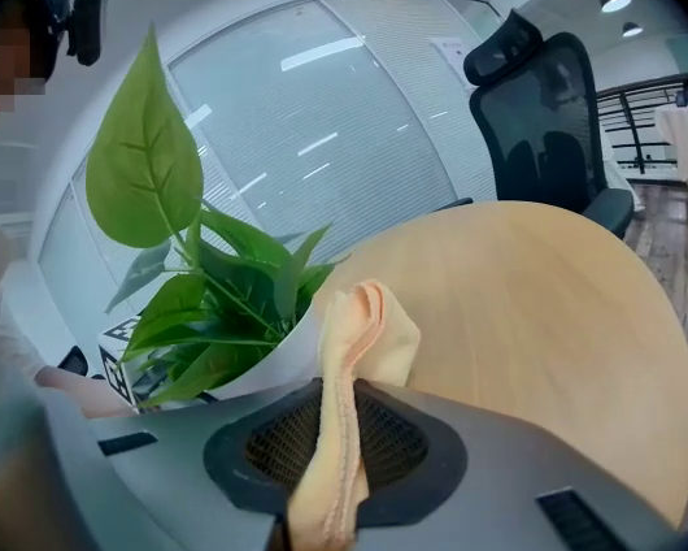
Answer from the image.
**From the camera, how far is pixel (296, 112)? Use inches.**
34.0 in

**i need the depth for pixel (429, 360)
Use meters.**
0.169 m

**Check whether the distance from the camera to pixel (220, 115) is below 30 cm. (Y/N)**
N

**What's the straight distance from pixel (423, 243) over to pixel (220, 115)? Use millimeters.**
1227 mm

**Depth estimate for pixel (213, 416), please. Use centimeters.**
5.7 cm

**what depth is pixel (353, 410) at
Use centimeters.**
9.3 cm

